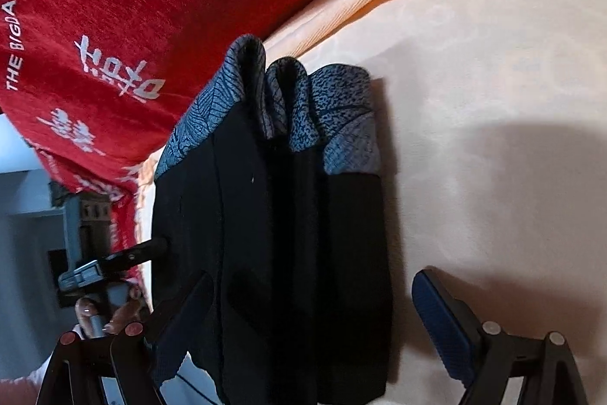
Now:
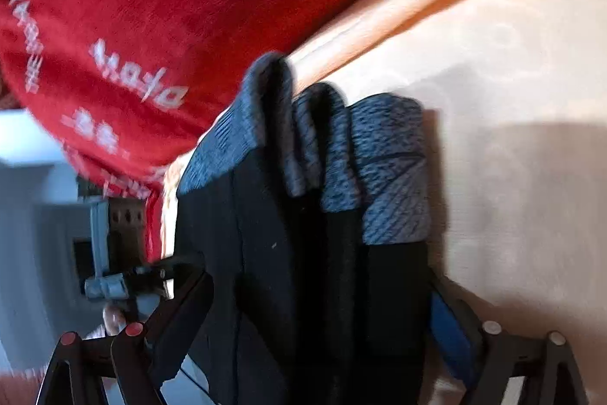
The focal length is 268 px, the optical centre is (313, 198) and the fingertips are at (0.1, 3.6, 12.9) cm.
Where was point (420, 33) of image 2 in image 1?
[370, 19]
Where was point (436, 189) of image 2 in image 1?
[386, 141]
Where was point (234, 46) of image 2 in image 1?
[210, 41]
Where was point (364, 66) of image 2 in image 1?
[323, 50]
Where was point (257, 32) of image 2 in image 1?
[231, 27]
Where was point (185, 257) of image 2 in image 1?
[156, 239]
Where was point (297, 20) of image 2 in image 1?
[266, 15]
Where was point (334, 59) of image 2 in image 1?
[298, 46]
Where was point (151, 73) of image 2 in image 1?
[131, 67]
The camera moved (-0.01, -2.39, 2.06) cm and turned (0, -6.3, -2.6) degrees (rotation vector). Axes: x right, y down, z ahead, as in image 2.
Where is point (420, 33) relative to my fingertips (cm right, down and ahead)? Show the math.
Match in image 1: (370, 19)
Lens distortion: too large to triangulate
Depth ≈ 11.5 cm
Right of the camera ≈ 5.7 cm
Down from the camera ≈ -8.8 cm
Offset = (right, down, depth) - fingertips = (5.7, -8.8, 11.5) - (0.1, 3.6, 12.9) = (5.6, -12.4, -1.4) cm
Would closing now pinch that exact spot? no
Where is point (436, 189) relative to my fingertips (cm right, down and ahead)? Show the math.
Match in image 1: (386, 141)
Lens distortion: small
Corrected for the turn = (386, 141) rotated by (0, 6.3, 2.6) degrees = (421, 143)
Shift in y = 143 - 189 = -46 px
Pixels from centre = 143 - 198 = -55 px
Depth = (focal length × move down - pixels from centre × move ahead) / shift = (268 × (-2.39) - (-55) × 2.06) / (-46) = (-640.52 - (-113.3)) / (-46) = -527.22 / (-46) = 11.5 cm
Right of the camera ≈ 5.7 cm
Down from the camera ≈ -0.4 cm
Offset = (right, down, depth) - fingertips = (5.7, -0.4, 11.5) - (0.1, 3.6, 12.9) = (5.6, -4.0, -1.4) cm
Would closing now pinch that exact spot? no
